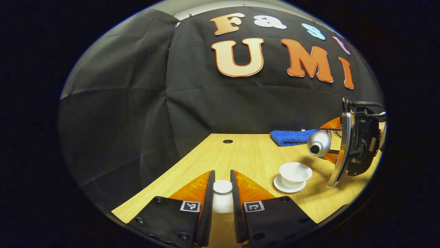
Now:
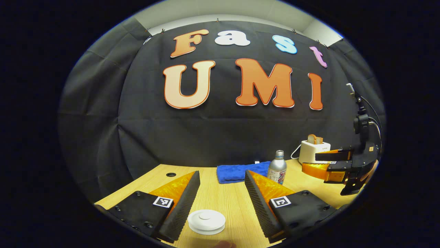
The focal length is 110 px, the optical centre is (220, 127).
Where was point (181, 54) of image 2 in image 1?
[225, 32]
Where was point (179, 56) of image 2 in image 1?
[224, 34]
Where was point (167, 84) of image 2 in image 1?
[219, 56]
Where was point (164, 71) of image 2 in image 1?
[213, 46]
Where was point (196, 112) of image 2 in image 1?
[252, 80]
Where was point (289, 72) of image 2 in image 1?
[325, 54]
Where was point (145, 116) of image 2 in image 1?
[197, 86]
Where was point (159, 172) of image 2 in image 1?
[214, 140]
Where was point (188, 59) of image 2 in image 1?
[234, 36]
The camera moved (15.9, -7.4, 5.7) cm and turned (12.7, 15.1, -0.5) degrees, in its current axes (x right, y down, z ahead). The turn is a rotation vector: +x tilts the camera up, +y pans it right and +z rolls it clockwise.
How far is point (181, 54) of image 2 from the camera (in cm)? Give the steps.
Same point in image 1: (225, 32)
Lens distortion: too large to triangulate
Depth ≈ 53.3 cm
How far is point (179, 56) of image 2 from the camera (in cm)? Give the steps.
Same point in image 1: (224, 34)
Lens distortion: too large to triangulate
Depth ≈ 53.7 cm
